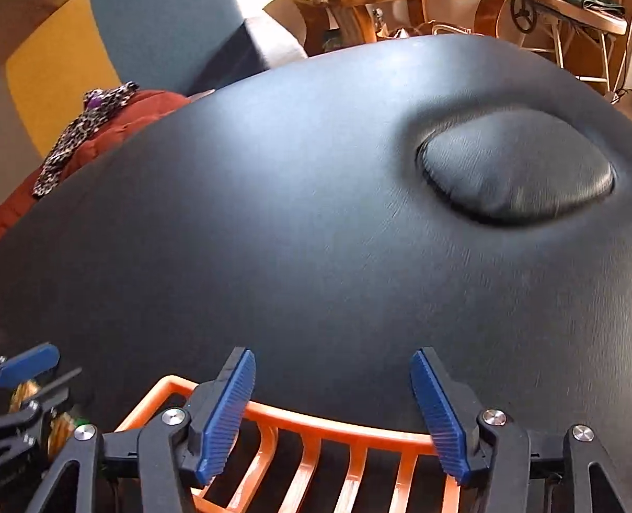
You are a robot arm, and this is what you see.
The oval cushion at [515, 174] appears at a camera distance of 171 mm.
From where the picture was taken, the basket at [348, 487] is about 97 mm away.
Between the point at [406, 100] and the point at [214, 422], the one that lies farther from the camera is the point at [406, 100].
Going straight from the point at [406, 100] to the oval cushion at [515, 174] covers 117 mm.
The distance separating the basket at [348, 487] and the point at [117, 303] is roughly 180 mm.
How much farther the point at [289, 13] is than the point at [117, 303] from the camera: 716 mm.
